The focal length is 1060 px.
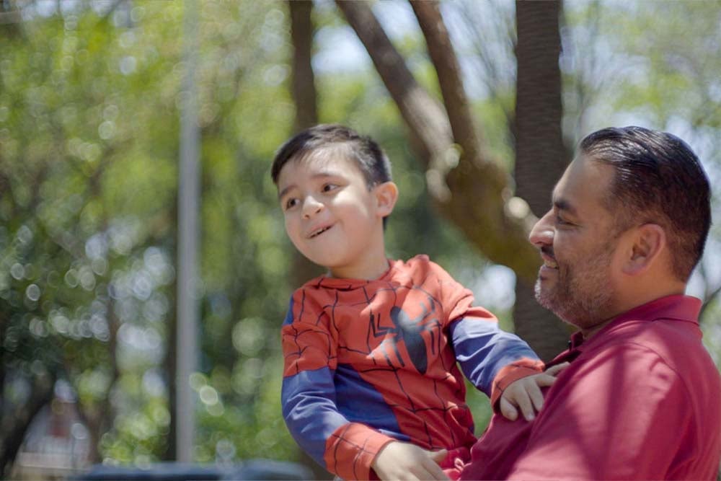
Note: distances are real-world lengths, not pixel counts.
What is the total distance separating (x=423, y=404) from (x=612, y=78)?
14.1 metres

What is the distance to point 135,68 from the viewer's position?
1766cm

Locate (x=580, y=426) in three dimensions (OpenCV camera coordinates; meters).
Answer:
(0.39, 0.33, 1.89)

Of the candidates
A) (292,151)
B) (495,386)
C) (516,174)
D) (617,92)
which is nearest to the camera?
(495,386)

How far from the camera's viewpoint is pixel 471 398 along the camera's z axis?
21.2 m

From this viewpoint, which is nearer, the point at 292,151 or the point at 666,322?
the point at 666,322

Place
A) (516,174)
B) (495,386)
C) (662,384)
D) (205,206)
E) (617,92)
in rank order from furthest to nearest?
(205,206), (617,92), (516,174), (495,386), (662,384)

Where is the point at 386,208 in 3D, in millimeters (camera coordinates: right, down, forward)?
(74, -92, 2992)

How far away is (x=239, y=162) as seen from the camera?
2419cm

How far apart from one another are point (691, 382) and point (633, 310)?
10.4 inches

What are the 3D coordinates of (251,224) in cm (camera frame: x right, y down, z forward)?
(-268, -39, 2600)

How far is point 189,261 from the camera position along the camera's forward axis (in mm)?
16703

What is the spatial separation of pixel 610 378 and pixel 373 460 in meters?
0.54

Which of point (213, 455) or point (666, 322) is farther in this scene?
point (213, 455)

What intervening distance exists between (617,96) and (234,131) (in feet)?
30.8

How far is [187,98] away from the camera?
16.8m

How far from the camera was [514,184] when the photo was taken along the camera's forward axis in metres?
5.15

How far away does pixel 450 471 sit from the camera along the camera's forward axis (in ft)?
7.75

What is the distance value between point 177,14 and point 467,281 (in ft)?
34.3

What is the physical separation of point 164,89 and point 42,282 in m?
4.82

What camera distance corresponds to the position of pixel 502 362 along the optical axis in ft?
7.97

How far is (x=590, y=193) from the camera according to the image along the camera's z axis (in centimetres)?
216

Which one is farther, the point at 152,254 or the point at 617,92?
the point at 152,254
